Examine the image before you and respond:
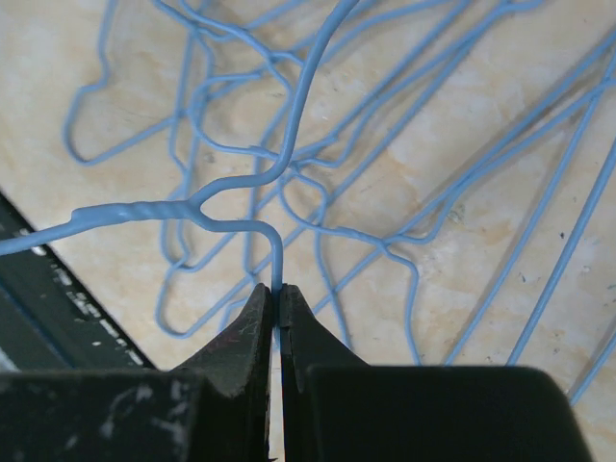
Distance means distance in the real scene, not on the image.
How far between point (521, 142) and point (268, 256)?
0.586 ft

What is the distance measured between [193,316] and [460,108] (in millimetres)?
244

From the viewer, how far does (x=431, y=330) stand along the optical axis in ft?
0.949

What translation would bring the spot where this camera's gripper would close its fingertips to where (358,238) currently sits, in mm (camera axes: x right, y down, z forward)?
(43, -17, 133)

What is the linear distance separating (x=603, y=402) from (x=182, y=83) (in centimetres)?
35.4

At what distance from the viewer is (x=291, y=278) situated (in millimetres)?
304

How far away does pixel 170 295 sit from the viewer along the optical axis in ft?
1.084

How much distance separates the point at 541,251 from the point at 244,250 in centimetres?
19.6

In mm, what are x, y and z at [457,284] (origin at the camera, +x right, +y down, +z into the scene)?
(99, 35, 278)

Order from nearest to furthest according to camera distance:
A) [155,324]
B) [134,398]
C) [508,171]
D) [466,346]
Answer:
[134,398], [508,171], [466,346], [155,324]

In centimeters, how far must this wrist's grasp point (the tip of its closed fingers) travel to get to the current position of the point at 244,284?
17.0

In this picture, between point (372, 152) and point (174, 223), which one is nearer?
point (372, 152)

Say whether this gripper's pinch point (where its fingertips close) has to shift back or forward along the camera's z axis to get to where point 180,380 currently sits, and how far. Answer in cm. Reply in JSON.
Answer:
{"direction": "back", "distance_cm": 11.6}

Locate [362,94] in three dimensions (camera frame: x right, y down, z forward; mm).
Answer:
(34, -85, 263)

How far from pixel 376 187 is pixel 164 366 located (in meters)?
0.233

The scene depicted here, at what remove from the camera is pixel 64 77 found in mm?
306

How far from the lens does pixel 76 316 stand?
0.355 meters

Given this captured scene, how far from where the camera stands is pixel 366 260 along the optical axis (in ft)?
0.939

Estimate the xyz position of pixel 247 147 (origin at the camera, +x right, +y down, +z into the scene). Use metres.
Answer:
(-0.042, -0.057, 0.286)

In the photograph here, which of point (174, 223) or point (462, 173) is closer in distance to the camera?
point (462, 173)

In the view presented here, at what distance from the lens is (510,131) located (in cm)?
25.0

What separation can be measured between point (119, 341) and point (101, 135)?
0.569ft

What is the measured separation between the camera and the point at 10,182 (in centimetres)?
34.1

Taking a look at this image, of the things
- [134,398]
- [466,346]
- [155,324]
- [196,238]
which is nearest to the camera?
[134,398]

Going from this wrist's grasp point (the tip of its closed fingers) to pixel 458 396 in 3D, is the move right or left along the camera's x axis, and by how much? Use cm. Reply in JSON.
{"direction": "right", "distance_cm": 2.2}

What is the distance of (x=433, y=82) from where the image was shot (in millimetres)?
252
